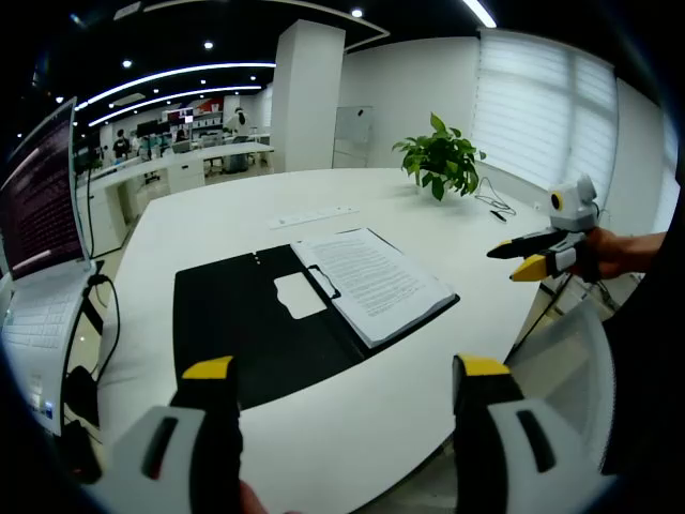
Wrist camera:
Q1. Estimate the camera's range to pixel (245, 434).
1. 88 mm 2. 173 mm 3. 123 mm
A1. 2

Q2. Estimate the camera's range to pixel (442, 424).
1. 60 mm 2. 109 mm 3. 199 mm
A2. 3

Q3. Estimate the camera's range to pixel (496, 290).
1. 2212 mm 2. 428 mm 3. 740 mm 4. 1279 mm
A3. 2

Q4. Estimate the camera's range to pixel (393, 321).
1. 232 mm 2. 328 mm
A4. 2

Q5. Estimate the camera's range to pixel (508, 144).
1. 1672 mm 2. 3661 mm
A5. 1

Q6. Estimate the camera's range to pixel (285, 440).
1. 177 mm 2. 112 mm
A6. 1

